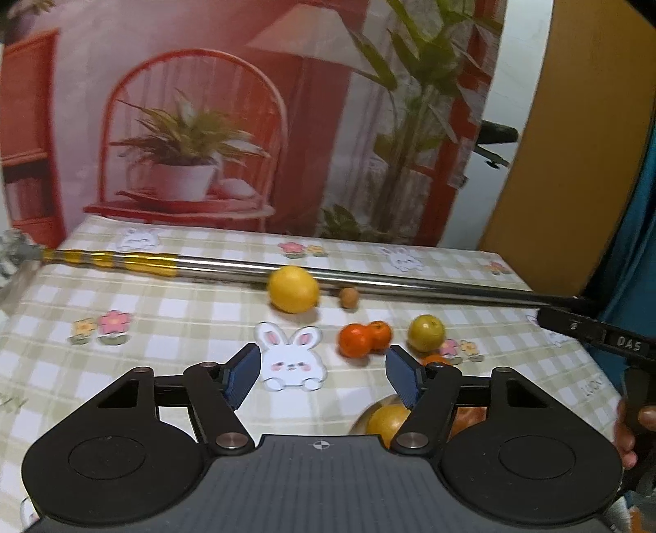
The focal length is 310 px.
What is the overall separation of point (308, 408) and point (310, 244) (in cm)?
31.3

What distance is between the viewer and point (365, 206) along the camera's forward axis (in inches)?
29.36

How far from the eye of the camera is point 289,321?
356 millimetres

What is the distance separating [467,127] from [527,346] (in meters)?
0.572

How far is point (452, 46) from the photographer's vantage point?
524 millimetres

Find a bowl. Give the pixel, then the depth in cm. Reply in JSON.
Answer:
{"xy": [371, 414], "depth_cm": 24.4}

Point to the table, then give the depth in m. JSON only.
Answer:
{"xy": [184, 311], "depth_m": 0.330}

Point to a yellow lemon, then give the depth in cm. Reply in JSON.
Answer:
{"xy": [293, 289], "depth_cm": 34.3}

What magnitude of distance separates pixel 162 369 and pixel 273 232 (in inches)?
20.24

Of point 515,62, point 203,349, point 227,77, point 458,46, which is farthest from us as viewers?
point 515,62

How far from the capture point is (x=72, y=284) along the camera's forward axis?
30.7cm

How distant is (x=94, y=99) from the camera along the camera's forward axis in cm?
41.2

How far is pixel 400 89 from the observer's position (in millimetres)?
579

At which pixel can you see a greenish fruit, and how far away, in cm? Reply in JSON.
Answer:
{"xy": [426, 333], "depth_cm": 33.1}

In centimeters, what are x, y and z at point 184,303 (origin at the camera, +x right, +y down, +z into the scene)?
(-16.4, 3.3, 34.0)

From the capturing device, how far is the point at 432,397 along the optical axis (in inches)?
3.11

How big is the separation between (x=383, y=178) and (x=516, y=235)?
0.360 meters

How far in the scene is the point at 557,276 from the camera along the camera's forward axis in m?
0.576

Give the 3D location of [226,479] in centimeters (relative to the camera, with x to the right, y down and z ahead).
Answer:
(-1.8, 3.9, 4.7)

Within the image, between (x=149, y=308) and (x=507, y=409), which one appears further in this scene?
(x=149, y=308)

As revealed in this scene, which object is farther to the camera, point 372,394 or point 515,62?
point 515,62
